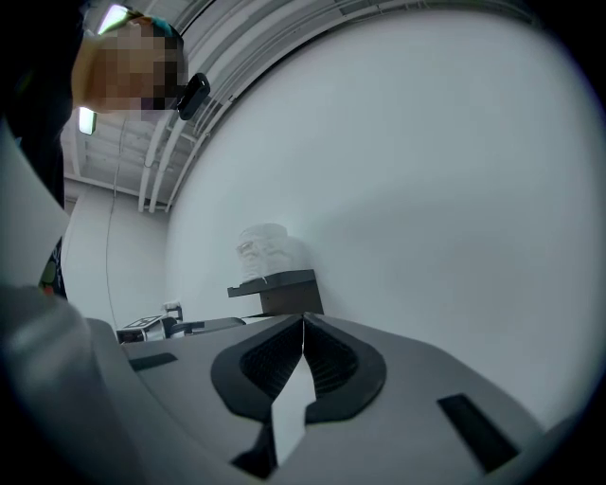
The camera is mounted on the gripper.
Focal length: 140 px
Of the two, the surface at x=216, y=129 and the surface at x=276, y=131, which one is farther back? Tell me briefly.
The surface at x=216, y=129 is further away.

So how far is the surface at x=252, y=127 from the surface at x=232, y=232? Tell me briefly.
About 51.5cm.

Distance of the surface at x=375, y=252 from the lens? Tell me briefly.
Looks like 21.7cm.

